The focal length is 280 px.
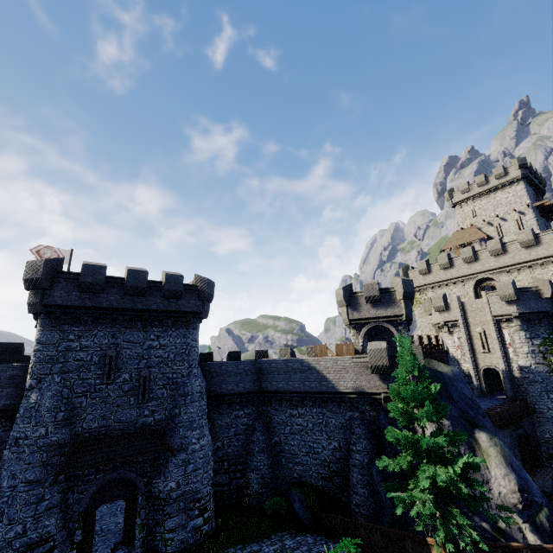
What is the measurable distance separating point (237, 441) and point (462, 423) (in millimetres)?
16847

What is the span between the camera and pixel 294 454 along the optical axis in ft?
72.6

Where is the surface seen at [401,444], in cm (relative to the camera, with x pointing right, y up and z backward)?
(657, -885, -1455)

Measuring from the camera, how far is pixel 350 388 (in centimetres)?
2100

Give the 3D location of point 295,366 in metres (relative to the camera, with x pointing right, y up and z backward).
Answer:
(1.56, -7.59, -23.23)

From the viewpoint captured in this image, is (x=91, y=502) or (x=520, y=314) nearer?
(x=91, y=502)

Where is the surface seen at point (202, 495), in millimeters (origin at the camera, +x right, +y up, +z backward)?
(-4864, -14420, -18203)

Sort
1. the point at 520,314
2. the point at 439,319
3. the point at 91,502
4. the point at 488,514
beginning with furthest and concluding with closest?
1. the point at 439,319
2. the point at 520,314
3. the point at 91,502
4. the point at 488,514

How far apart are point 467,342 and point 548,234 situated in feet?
47.5

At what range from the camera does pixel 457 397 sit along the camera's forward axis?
68.6 ft

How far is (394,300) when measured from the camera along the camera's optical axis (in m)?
25.0

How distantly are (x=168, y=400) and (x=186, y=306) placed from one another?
6689mm

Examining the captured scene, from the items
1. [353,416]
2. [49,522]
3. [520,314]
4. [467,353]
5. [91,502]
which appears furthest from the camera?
[467,353]

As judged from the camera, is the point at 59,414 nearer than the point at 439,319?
Yes

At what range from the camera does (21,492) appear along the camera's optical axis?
45.2 feet

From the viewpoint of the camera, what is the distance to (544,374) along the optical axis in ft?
88.6

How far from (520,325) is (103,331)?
1479 inches

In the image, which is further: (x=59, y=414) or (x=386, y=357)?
(x=386, y=357)

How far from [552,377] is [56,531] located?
40.4m

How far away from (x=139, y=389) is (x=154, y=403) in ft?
4.61

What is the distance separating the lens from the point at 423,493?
1310 centimetres

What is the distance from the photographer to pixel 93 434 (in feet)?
54.5

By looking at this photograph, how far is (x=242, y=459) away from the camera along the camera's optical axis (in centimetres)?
2264
